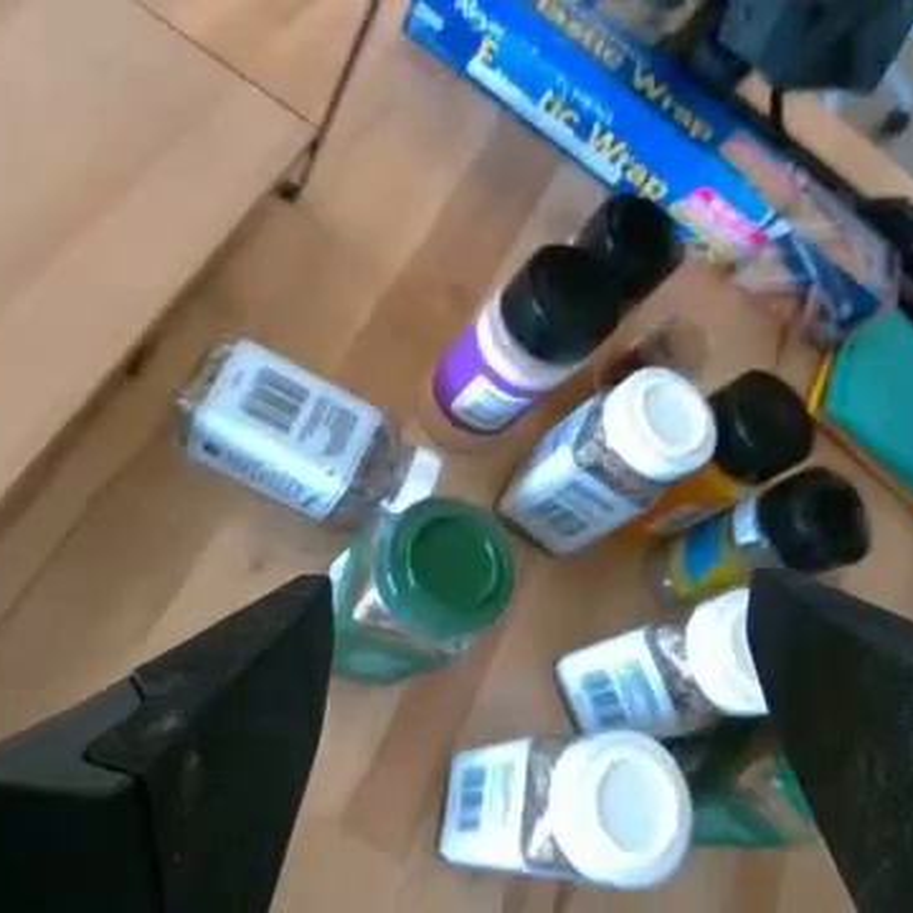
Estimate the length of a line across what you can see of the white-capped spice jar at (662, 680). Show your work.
Actual size: about 4.3 cm
Opposite edges: (650, 625), (675, 734)
Size in pixels = sqrt((675 - 650)^2 + (734 - 625)^2) = 112 px
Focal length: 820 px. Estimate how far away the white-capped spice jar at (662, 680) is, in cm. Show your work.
Depth = focal length * actual size / size in pixels = 820 * 4.3 / 112 = 31.5 cm
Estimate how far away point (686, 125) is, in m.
0.496
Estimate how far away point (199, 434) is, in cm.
32.8
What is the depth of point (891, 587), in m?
0.502
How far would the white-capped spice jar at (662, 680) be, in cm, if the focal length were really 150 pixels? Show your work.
Depth = focal length * actual size / size in pixels = 150 * 4.3 / 112 = 5.8 cm
